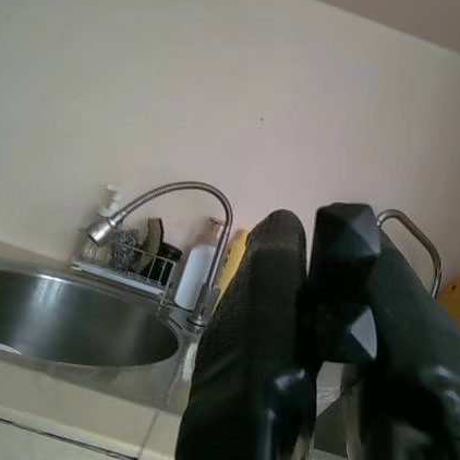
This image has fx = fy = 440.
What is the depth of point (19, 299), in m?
0.76
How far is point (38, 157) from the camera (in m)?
0.92
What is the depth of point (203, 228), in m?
0.94
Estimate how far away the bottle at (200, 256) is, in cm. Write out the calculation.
Physical size ≈ 18.7 cm
Edges: (183, 307), (214, 218)
Apparent size = √((214 - 183)² + (307 - 218)²) = 94 px
Depth = focal length · physical size / apparent size = 440 · 18.7 / 94 = 87.5 cm
